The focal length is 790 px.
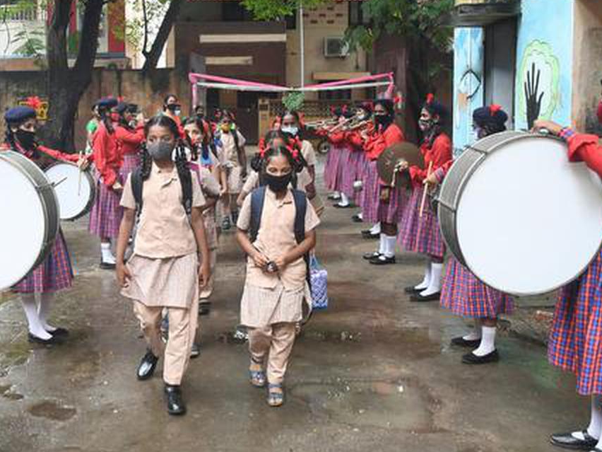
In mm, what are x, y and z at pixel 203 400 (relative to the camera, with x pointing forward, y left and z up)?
(4501, 559, -993)

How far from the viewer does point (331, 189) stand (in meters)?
13.2

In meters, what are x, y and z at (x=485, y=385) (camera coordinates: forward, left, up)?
(4.76, -1.09, -0.95)

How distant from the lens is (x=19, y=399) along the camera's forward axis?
448 centimetres

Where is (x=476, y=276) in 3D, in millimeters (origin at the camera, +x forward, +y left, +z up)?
(3627, -789, -226)

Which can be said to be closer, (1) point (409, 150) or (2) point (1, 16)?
(1) point (409, 150)

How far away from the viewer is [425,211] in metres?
6.66

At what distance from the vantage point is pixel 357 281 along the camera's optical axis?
763cm

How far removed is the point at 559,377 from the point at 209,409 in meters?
2.15

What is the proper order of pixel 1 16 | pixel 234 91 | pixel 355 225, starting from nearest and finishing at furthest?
pixel 355 225, pixel 1 16, pixel 234 91

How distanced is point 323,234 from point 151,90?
805cm

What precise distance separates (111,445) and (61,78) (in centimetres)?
1192

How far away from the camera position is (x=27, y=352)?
5361 millimetres

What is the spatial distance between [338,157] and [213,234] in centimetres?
672

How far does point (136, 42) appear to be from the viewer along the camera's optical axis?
2658 cm

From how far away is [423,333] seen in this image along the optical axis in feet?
19.3

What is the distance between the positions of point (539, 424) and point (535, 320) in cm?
190

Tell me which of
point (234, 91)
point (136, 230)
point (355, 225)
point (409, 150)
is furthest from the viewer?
point (234, 91)

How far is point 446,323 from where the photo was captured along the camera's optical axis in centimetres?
614

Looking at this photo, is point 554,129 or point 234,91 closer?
point 554,129

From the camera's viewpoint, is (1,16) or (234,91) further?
(234,91)

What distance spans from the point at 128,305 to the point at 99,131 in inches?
76.2

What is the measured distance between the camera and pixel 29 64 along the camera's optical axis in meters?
30.1
